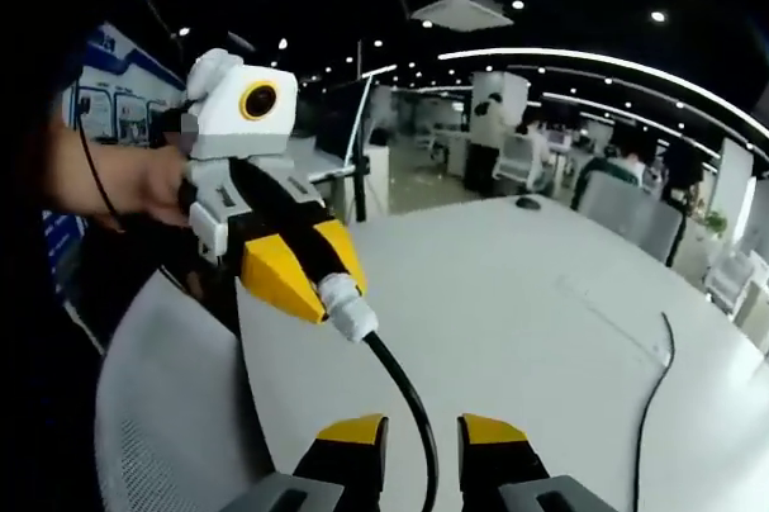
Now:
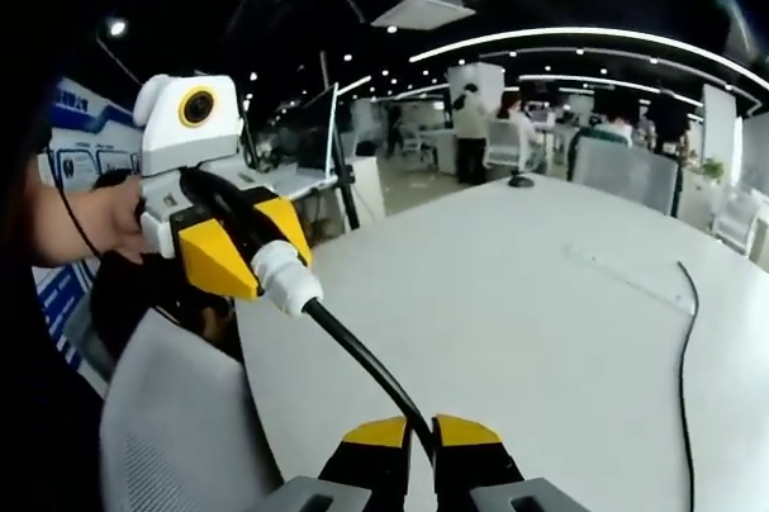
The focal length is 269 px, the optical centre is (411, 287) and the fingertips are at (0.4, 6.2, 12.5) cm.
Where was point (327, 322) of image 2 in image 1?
[381, 351]
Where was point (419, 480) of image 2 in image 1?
[397, 478]
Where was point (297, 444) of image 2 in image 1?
[288, 425]
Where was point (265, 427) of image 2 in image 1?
[257, 404]
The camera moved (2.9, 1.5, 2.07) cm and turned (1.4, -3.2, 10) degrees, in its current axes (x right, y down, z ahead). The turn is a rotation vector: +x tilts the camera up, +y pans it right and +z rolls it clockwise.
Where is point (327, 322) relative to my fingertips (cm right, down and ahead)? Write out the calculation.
Match in image 1: (381, 351)
Lens distortion: small
With the camera's turn undone = (381, 351) rotated by (-1.4, 3.2, -10) degrees = (408, 361)
Shift in x = 408 - 327 = 81 px
Pixels from centre = 408 - 411 = -3 px
Depth = (focal length × move right - pixels from centre × move ahead) / shift = (269 × 2.9 - (-3) × 2.07) / 81 = (780.1 - (-6.21)) / 81 = 786.31 / 81 = 9.7 cm
Right of the camera ≈ -3.2 cm
Down from the camera ≈ 1.3 cm
Offset = (right, down, depth) - fingertips = (-3.2, 1.3, 9.7) - (0.4, 6.2, 12.5) = (-3.6, -4.9, -2.8) cm
Between the fingers? no
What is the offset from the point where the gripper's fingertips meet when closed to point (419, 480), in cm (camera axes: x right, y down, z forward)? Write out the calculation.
Match in image 1: (397, 478)
Lens distortion: too large to triangulate
Estimated depth ≈ 19.7 cm
Right of the camera ≈ 0.7 cm
Down from the camera ≈ 17.5 cm
Offset = (right, down, depth) - fingertips = (0.7, 17.5, 19.7) - (0.4, 6.2, 12.5) = (0.3, 11.3, 7.2) cm
Between the fingers? no
